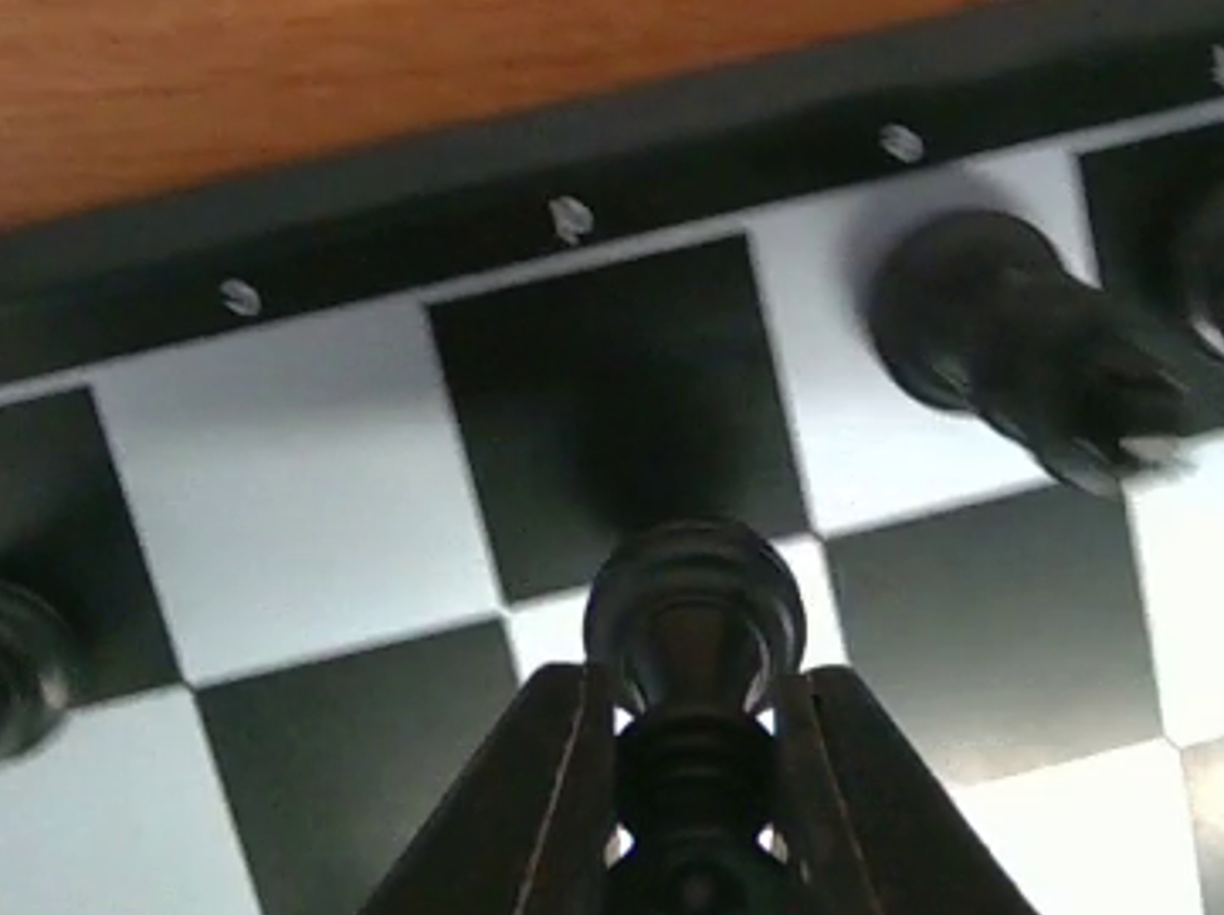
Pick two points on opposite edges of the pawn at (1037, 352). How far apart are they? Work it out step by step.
True span ≈ 1.4 cm
Edges: (977, 416), (1096, 291)
Apparent span = √((1096 - 977)² + (416 - 291)²) = 173 px
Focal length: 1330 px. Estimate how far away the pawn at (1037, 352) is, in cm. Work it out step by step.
Depth = focal length × true span / apparent span = 1330 × 1.4 / 173 = 10.8 cm
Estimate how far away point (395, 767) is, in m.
0.131
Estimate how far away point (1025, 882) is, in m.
0.138
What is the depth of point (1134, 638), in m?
0.135
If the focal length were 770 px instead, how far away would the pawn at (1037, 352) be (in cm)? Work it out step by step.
Depth = focal length × true span / apparent span = 770 × 1.4 / 173 = 6.2 cm
